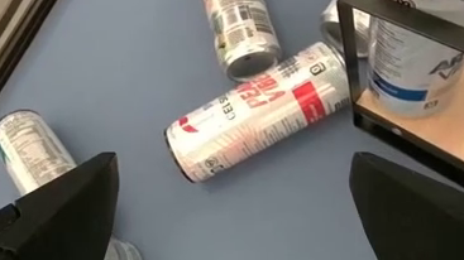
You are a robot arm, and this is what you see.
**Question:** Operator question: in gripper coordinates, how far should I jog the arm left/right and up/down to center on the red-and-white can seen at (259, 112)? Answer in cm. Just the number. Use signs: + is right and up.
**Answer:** +3.8, -6.6

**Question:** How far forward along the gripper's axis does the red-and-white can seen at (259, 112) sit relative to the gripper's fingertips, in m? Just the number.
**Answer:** 0.203

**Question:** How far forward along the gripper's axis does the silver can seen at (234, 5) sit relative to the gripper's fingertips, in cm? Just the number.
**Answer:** 28.3

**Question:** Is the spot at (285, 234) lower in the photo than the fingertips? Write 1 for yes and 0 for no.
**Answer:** 1

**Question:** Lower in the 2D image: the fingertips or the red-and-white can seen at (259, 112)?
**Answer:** the fingertips

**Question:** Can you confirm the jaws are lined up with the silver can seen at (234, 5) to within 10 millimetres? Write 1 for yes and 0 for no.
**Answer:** 0

